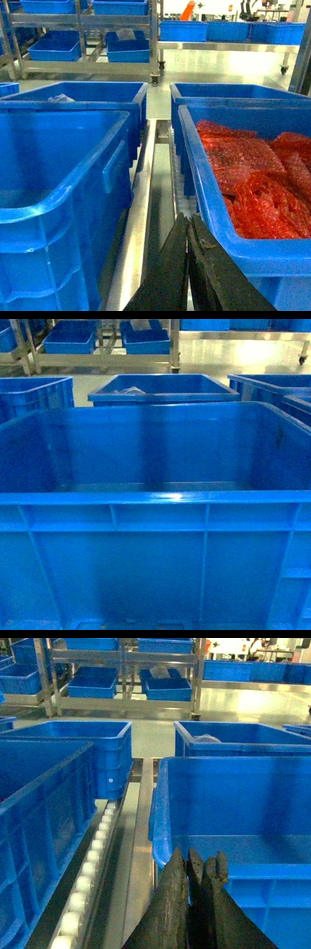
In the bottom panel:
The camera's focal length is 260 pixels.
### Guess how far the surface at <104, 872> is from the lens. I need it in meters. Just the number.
0.458

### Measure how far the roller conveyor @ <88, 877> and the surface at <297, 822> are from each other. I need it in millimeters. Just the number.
400

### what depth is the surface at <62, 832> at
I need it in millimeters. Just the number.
406

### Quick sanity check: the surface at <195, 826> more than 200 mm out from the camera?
yes

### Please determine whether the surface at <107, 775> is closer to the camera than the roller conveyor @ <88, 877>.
no

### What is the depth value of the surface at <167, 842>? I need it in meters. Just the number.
0.209

